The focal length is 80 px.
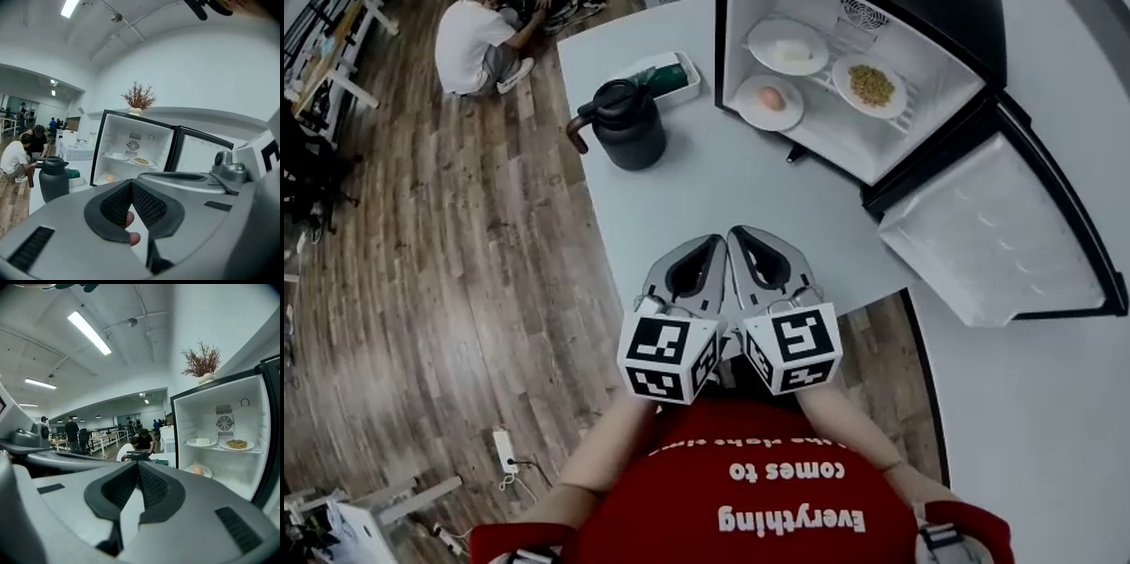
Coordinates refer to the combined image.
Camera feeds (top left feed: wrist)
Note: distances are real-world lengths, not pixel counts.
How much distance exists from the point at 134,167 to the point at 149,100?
0.522 m

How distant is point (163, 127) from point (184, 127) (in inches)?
4.18

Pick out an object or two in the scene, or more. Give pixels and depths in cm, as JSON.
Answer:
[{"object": "dried plant", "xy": [139, 99], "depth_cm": 53.3}]

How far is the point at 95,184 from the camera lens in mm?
414

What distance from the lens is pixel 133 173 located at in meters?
0.645

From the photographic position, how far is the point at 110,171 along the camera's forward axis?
623 millimetres

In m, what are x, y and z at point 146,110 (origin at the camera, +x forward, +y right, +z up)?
(1.016, 0.084, 0.370)

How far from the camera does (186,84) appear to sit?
0.678 meters

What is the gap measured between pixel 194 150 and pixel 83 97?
9.200ft

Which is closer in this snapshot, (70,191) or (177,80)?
(70,191)

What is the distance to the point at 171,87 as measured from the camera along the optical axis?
765mm

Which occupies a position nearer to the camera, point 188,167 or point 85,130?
point 188,167

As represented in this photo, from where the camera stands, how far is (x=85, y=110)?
6.567ft

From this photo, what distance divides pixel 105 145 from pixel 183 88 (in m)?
0.862

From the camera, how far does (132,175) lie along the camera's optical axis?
0.644m

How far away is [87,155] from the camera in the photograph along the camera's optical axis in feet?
3.870

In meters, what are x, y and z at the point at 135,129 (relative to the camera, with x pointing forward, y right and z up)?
(0.638, -0.031, 0.079)

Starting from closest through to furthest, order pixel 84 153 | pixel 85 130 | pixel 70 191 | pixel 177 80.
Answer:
1. pixel 70 191
2. pixel 177 80
3. pixel 84 153
4. pixel 85 130
